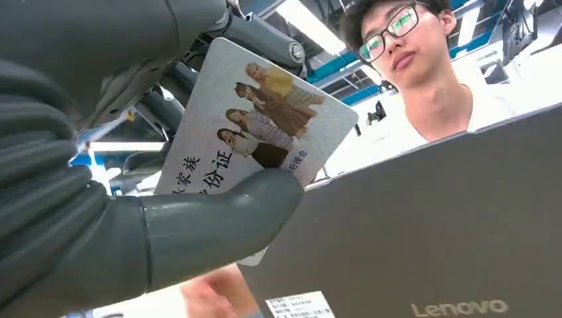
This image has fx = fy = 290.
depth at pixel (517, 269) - 0.19 m
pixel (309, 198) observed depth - 0.25 m
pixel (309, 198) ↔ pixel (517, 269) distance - 0.15 m
